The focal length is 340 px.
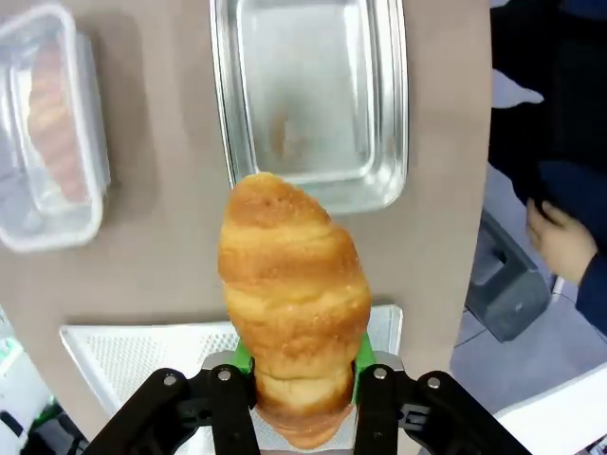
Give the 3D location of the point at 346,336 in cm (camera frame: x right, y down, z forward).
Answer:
(1.3, 3.2, 10.4)

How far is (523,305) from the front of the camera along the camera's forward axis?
3.290ft

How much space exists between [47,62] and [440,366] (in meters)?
0.565

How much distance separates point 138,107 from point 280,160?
5.20 inches

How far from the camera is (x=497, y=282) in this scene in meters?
1.001

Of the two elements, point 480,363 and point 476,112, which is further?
point 480,363

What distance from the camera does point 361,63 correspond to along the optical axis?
0.251 m

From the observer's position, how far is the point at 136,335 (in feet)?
1.149

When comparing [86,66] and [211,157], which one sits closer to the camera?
[86,66]

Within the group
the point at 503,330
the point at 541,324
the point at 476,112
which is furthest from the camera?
the point at 541,324

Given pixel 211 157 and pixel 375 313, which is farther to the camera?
pixel 375 313

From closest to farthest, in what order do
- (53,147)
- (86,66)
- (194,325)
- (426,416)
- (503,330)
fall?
1. (426,416)
2. (86,66)
3. (53,147)
4. (194,325)
5. (503,330)

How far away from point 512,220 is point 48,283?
1.618 m

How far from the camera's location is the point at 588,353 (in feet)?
6.078

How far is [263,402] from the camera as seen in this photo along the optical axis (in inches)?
4.30

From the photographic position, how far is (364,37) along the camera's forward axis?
238 millimetres

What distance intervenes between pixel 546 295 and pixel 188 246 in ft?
3.969

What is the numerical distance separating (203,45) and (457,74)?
0.219 metres

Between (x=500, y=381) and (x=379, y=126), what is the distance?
2202mm

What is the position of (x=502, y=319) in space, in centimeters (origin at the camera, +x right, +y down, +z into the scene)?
(67.7, 29.4, 101.5)

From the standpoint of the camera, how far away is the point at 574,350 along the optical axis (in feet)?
5.902

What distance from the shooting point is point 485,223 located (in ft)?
3.922

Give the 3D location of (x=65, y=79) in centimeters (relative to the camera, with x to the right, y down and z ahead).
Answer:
(-19.0, -12.3, 20.6)
